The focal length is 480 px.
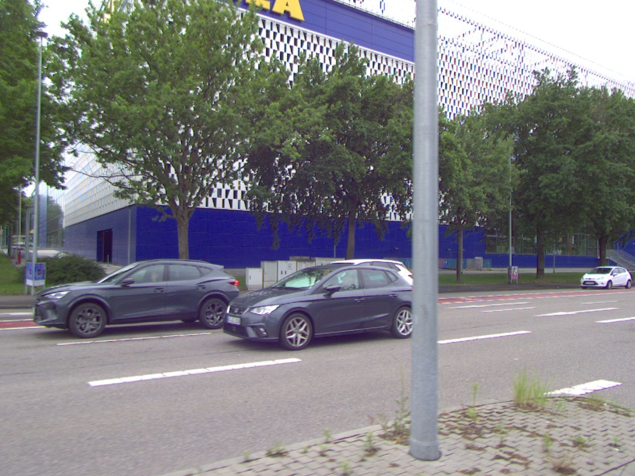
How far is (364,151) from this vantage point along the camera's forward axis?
87.9 feet

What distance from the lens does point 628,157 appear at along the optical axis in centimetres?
3806

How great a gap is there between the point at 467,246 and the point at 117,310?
171 feet

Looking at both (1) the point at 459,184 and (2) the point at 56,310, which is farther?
(1) the point at 459,184

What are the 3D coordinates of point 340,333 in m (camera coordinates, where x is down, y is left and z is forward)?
(1.84, -0.45, 9.50)

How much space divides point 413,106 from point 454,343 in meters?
6.11

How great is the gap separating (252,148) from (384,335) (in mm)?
15412

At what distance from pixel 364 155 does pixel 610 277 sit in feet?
61.9

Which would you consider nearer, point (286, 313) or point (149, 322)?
point (286, 313)

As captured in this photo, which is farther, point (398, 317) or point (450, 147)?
point (450, 147)

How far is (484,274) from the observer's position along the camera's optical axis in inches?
1549

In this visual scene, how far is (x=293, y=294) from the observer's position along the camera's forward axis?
814 cm

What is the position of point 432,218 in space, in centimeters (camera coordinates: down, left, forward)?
(-12, -74, 314)

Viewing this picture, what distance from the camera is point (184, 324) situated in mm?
10422

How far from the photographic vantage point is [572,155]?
36454 millimetres

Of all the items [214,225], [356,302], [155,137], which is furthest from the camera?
[214,225]

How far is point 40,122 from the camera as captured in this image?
70.4 ft

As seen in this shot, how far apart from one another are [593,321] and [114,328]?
10891mm

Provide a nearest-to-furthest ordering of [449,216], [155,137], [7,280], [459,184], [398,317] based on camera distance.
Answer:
[398,317]
[155,137]
[7,280]
[459,184]
[449,216]

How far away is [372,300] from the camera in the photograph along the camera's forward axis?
9036 millimetres

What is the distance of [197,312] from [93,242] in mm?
42836

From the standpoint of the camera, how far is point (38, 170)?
2151cm

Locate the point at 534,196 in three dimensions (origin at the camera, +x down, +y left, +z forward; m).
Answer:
(-2.98, -16.15, 36.91)
